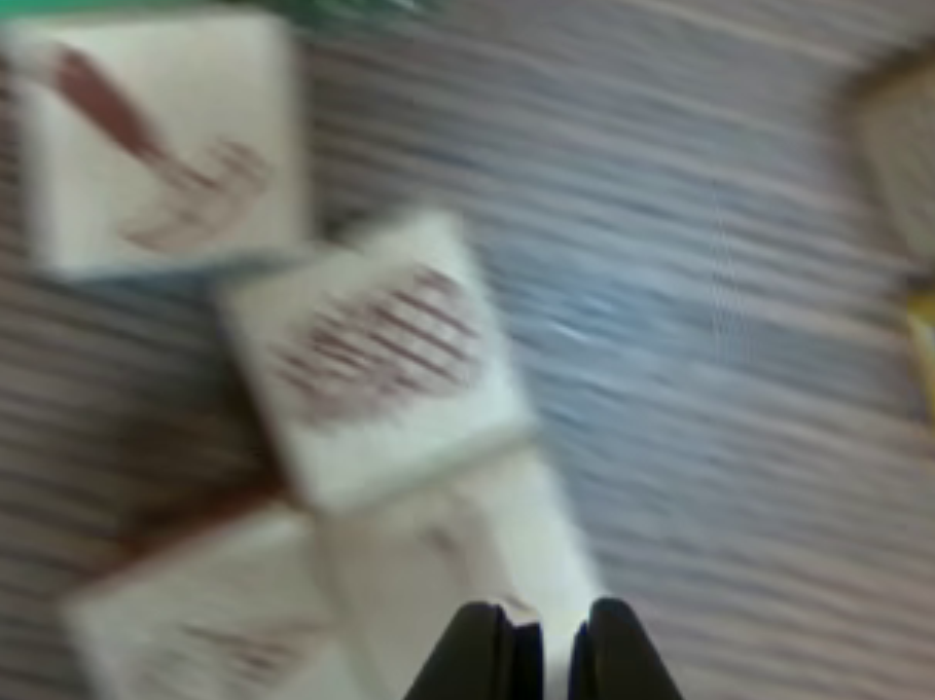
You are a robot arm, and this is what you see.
Hey, how wide's the small pale cube at (158,90)?
Options: 1.3 inches | 0.4 inches | 0.7 inches
1.3 inches

At what distance from the camera does the small pale cube at (158,90) appear?
Options: 4.7 inches | 2.7 inches
4.7 inches

